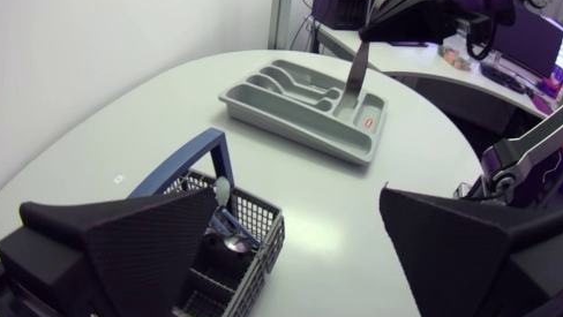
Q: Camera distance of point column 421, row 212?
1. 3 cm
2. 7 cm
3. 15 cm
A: 2. 7 cm
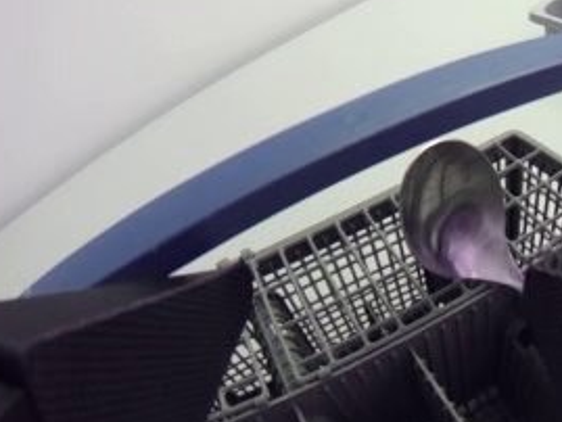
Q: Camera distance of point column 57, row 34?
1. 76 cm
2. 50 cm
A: 2. 50 cm
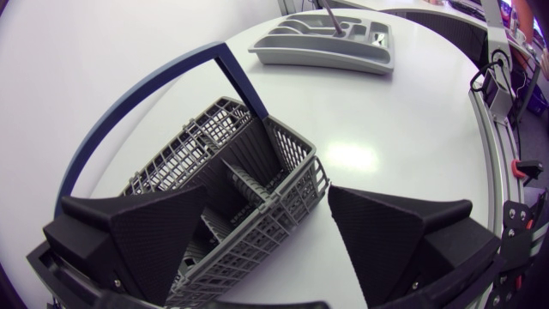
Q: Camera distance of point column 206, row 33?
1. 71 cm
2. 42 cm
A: 1. 71 cm
